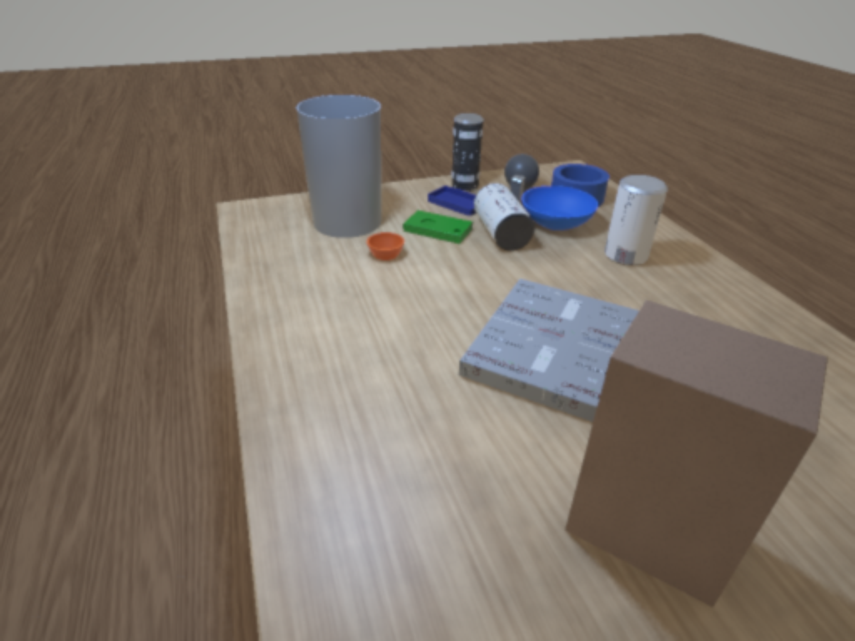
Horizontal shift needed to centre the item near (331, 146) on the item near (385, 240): 13.2 centimetres
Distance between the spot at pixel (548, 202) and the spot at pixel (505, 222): 18.5 centimetres
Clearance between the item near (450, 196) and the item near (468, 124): 1.6 centimetres
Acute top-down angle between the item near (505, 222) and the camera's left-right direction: 78°
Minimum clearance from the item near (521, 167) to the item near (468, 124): 4.7 centimetres
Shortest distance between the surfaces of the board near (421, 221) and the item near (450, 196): 4.4 centimetres
